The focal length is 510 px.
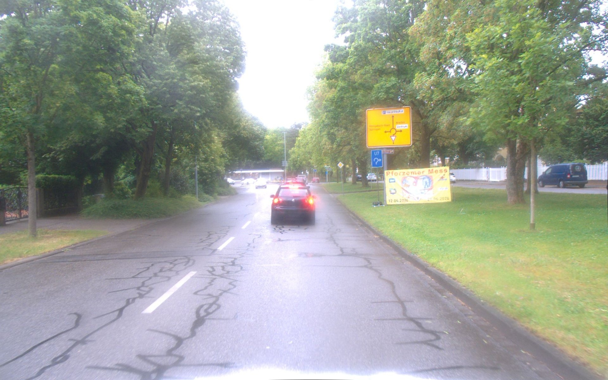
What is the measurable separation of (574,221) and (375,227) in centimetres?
614

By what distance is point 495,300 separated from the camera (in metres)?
6.40

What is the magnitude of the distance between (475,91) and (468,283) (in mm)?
8149

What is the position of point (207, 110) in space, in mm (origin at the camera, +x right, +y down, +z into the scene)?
(-4100, -2956, 20679)

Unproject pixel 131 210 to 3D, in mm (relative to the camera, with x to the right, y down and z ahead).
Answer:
(-8318, 1062, 24034)

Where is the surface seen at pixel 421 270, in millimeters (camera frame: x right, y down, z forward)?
(2123, 1517, 9700)

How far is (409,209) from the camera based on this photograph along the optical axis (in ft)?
74.9

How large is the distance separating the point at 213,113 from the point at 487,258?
14.4 m

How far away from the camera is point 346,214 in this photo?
25472mm

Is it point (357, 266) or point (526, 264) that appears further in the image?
point (357, 266)

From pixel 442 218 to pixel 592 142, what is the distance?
3172cm

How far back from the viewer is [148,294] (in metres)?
7.38

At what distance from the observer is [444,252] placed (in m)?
10.2

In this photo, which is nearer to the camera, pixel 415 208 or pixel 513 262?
pixel 513 262

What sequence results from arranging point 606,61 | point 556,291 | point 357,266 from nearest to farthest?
point 556,291, point 357,266, point 606,61

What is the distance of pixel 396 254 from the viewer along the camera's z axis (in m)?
11.9

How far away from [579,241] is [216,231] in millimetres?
10997

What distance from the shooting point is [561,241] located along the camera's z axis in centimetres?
1073

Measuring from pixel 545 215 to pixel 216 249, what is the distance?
10794 mm

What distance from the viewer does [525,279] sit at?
7.29 metres

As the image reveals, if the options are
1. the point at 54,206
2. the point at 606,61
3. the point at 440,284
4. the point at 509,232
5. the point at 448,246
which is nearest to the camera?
the point at 440,284

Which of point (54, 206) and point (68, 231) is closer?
point (68, 231)

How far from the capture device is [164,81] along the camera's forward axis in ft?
66.8
